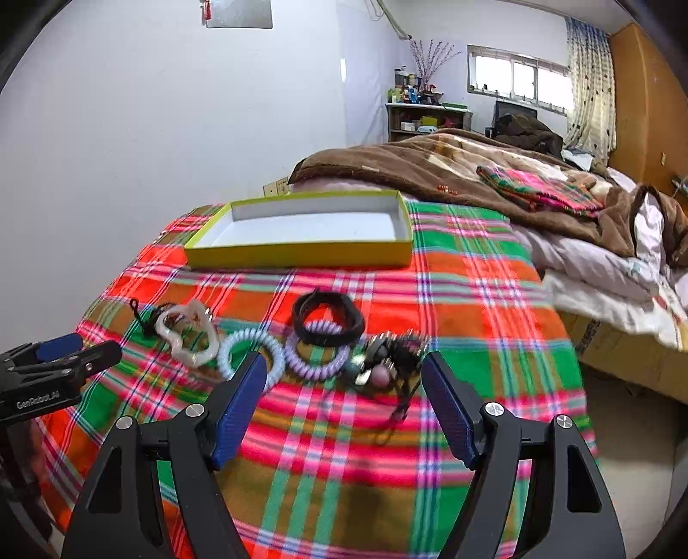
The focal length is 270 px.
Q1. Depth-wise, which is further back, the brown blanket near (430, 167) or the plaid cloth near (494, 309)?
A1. The brown blanket.

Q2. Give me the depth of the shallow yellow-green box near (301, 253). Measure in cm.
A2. 27.8 centimetres.

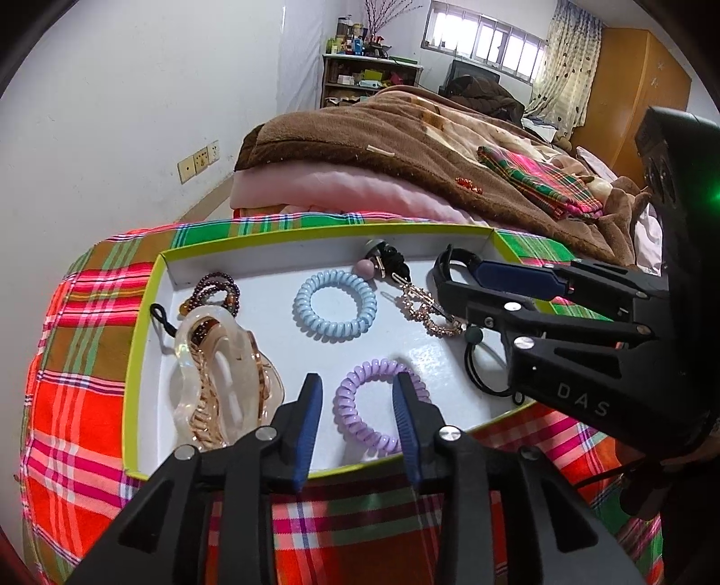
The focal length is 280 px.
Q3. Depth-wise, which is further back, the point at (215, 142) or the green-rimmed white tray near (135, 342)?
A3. The point at (215, 142).

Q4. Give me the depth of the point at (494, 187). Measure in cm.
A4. 45.5 centimetres.

